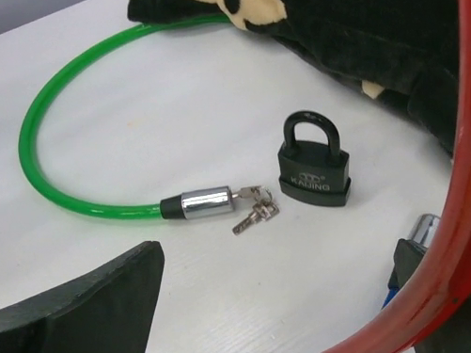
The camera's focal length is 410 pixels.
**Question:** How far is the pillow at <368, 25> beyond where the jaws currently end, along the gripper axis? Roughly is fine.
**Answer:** 24 cm.

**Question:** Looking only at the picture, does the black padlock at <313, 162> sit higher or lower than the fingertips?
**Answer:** Higher.

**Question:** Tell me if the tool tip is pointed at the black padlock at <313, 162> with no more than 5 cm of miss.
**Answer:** No.

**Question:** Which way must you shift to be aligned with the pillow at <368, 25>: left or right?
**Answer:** Right.

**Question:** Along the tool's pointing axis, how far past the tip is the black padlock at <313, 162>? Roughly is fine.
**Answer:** 13 cm.

